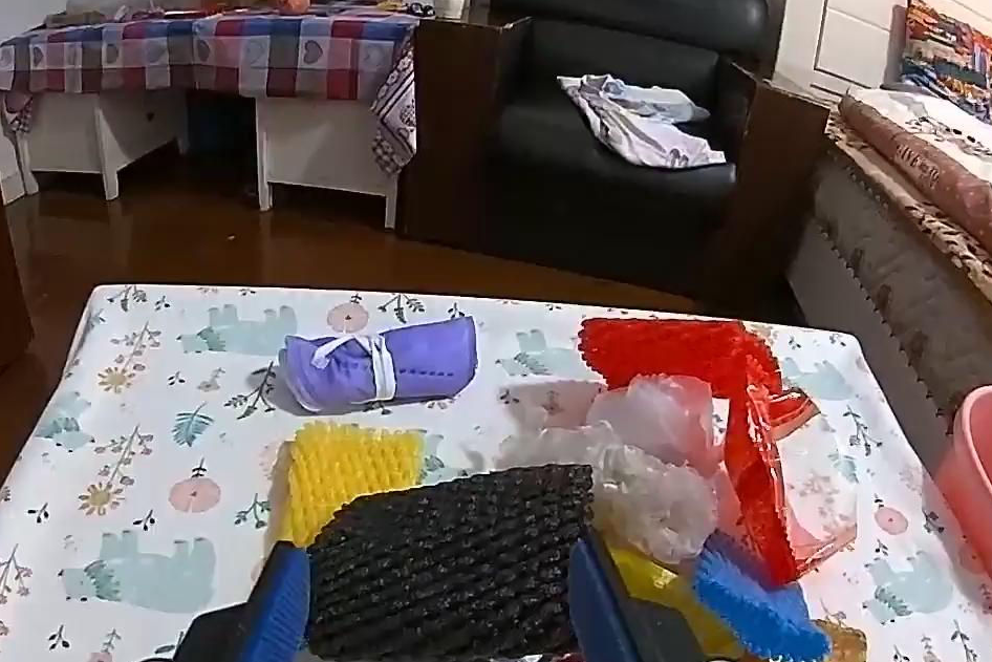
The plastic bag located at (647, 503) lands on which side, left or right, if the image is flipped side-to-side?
left
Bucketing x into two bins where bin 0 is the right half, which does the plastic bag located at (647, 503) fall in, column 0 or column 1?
column 0
